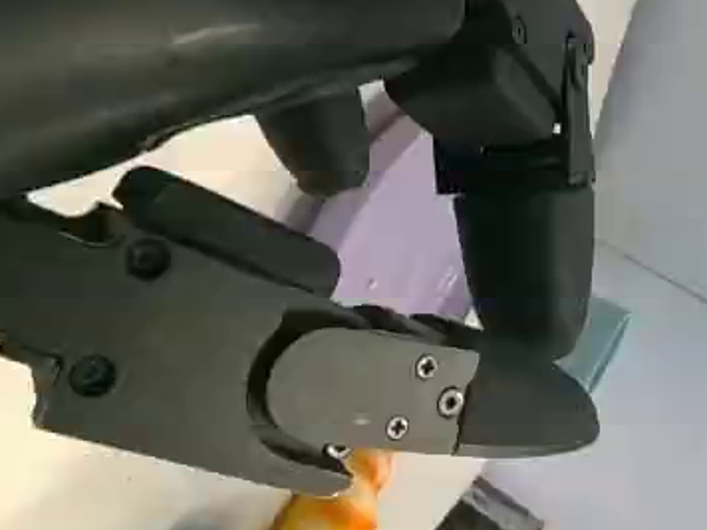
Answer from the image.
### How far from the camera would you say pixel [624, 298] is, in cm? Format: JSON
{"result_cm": 66.8}

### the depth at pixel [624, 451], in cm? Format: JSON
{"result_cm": 74.0}

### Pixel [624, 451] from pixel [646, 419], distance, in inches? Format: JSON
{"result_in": 2.0}

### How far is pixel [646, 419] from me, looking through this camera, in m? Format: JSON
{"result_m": 0.705}

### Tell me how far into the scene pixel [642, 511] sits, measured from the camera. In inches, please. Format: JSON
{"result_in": 29.7}

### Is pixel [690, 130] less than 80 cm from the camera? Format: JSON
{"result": true}

